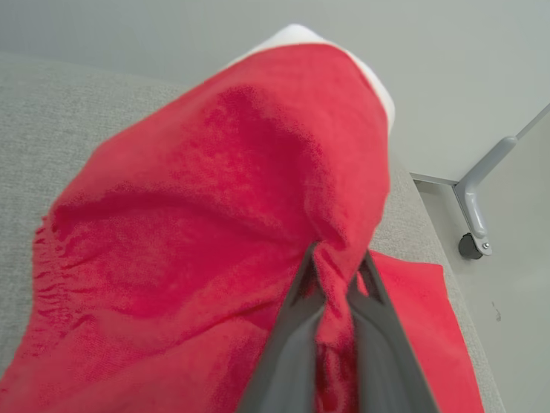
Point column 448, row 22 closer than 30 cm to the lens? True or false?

false

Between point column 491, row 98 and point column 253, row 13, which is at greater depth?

point column 491, row 98

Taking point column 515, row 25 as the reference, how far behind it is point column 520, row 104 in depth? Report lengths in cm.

approx. 9.5 cm

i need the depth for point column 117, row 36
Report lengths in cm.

approx. 56.1 cm

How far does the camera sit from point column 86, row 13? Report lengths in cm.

approx. 53.3 cm

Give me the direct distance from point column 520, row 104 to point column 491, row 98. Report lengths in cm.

approx. 6.3 cm

